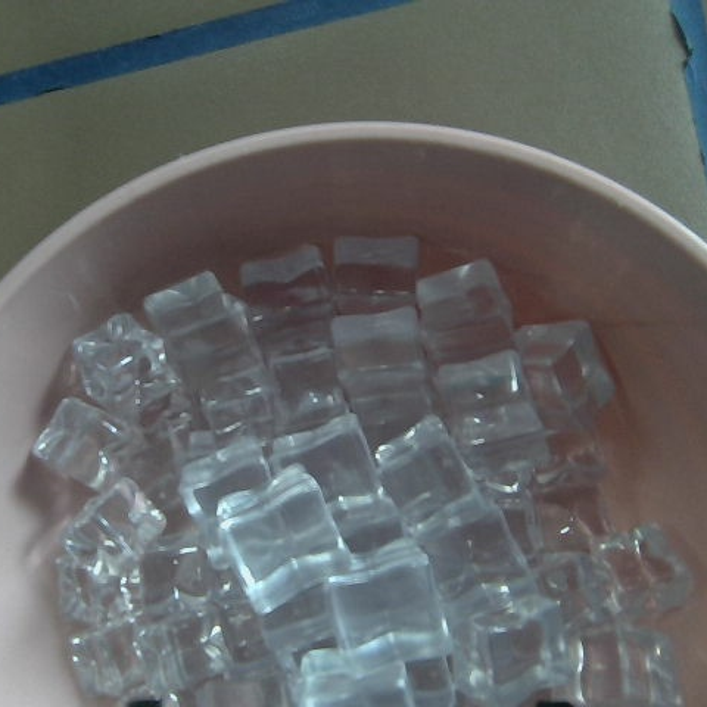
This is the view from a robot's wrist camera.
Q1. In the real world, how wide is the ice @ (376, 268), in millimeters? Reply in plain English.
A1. To fit around the ice @ (376, 268), the fingers should spread 22 millimeters.

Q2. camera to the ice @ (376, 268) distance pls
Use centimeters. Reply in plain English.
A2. The range from the camera to the ice @ (376, 268) is 18.3 centimeters.

